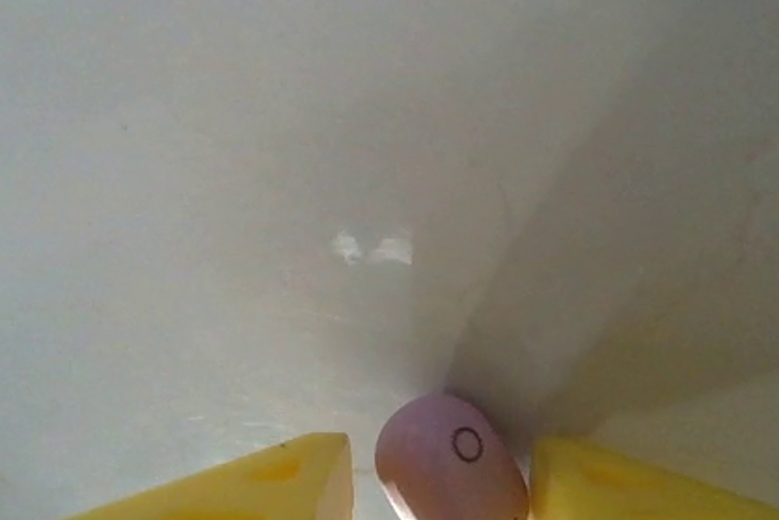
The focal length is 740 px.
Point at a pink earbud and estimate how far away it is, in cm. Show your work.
Pixel: (448, 472)
Endpoints: (399, 517), (504, 446)
Size in the image = √((504 - 399)² + (517 - 446)²) = 127 px
True size ≈ 1.6 cm
Depth = focal length · true size / size in the image = 740 · 1.6 / 127 = 9.3 cm
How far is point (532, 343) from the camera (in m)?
0.086
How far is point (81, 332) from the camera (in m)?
0.126
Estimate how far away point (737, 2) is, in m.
0.060
